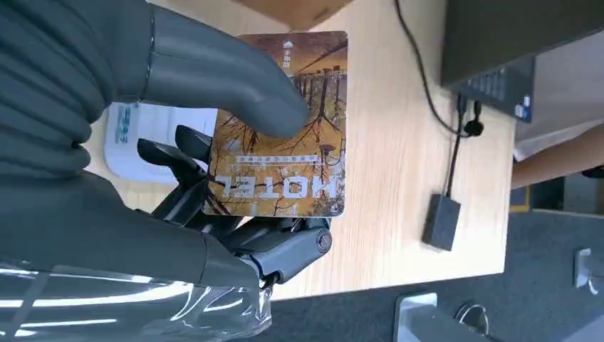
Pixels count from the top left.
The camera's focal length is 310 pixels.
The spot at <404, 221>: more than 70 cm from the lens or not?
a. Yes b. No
b. No
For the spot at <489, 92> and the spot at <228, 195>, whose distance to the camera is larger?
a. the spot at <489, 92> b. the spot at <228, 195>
a. the spot at <489, 92>
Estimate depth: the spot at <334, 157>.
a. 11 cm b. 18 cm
a. 11 cm
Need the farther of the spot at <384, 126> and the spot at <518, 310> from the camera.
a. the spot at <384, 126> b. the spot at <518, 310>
b. the spot at <518, 310>
